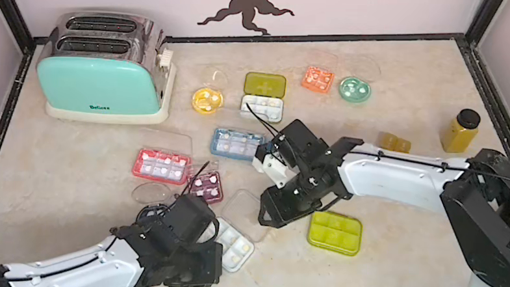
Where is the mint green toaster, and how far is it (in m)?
(101, 66), 0.979 m
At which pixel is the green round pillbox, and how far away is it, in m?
(353, 89), 1.126 m
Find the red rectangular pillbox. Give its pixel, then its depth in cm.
(152, 164), 98.9 cm
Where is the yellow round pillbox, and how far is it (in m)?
(207, 101), 1.093 m
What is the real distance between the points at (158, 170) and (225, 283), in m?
0.267
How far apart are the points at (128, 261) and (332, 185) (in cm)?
30.4
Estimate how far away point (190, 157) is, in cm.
99.4
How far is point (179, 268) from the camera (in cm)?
71.9
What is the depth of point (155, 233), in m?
0.694
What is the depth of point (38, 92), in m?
1.011
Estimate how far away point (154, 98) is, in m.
1.008
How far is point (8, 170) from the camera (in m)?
0.994
